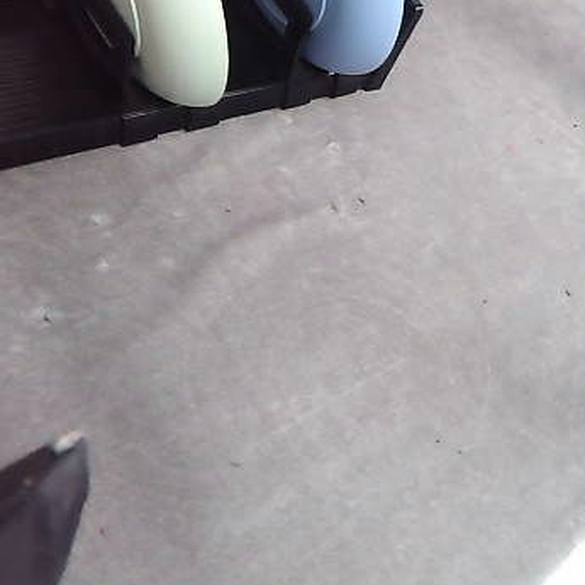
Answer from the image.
lateral delta fingertips to the rack near (11, 63)
Measure in millimetres. Answer in JSON. Count right as positive.
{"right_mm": -220}

